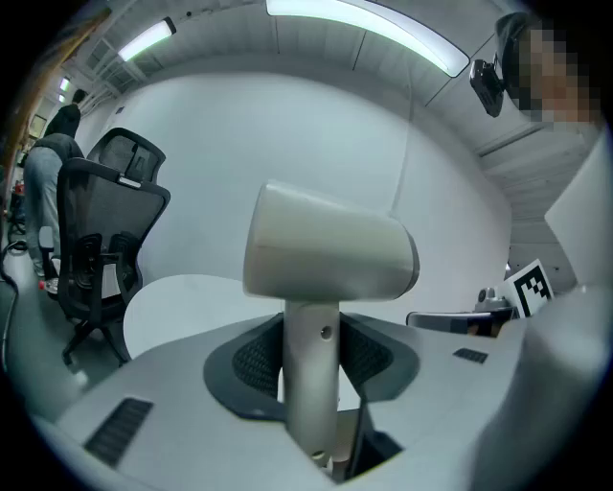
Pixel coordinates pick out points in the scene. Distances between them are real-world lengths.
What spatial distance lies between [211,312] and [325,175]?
2.517 feet

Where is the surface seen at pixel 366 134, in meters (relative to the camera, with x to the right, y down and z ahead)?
(0.363, -0.674, 0.730)

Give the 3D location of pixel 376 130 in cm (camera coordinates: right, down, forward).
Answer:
(44.5, -72.6, 73.4)

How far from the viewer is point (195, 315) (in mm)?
296

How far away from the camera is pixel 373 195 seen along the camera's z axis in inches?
28.75

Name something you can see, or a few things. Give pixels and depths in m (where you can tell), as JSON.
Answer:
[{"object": "barrel", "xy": [330, 254], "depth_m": 0.077}, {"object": "handle", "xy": [311, 384]}]

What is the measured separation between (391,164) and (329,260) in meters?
0.956

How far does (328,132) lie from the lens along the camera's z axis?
721mm

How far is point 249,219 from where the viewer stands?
2.314ft

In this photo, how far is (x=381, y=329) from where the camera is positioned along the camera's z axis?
0.075m

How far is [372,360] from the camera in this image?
6.3 centimetres

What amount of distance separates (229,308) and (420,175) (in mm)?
1228

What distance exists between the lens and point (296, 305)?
0.295 ft

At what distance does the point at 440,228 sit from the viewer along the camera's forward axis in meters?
0.749

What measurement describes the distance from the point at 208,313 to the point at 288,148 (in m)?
0.835

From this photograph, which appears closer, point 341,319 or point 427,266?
point 341,319

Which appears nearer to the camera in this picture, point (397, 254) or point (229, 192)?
point (397, 254)
